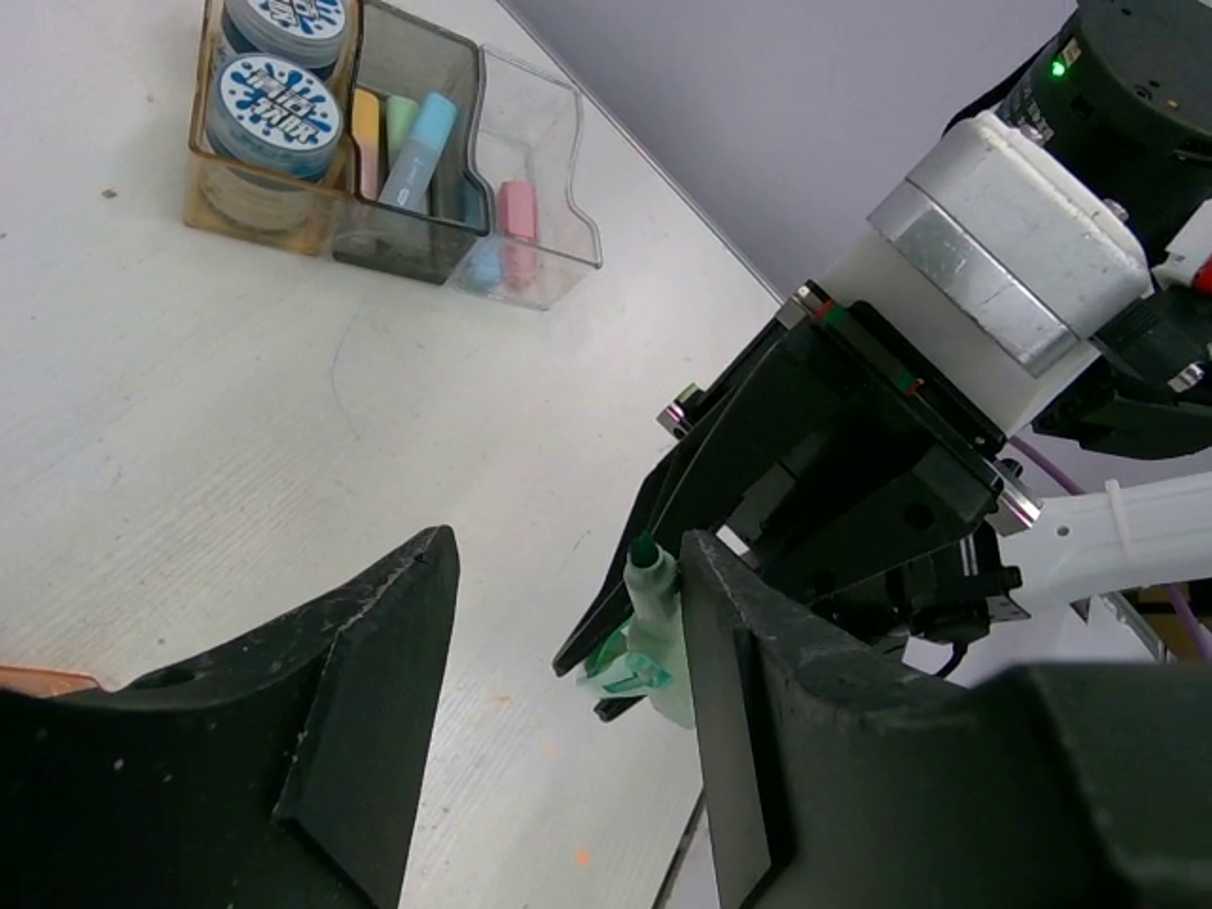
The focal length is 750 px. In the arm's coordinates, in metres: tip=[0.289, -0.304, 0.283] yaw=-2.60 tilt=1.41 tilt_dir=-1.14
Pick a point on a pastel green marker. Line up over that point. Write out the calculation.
Pastel green marker: pixel (402, 108)
Spot straight below the gripper: (279, 719)
Offset right in the image ≈ -0.005 m, ignoring height (the point only appears right of the landing spot because of the viewpoint)
Offset up in the image ≈ 0.385 m
Image right, in the arm's axes = (cos(yaw), sin(yaw)) = (cos(-2.60), sin(-2.60)) = (-0.857, -0.516)
Image up, in the arm's axes = (-sin(yaw), cos(yaw)) = (0.516, -0.857)
Move = offset right × image right + offset up × image up = -0.005 × (-0.857, -0.516) + 0.385 × (0.516, -0.857) = (0.203, -0.327) m
Goal = tip + move = (0.289, -0.304) + (0.203, -0.327) = (0.492, -0.631) m
Distance to move = √(0.203² + (-0.327)²) = 0.385 m
Lined up to begin with (within 0.02 m)? 0.385 ≥ 0.02, so no
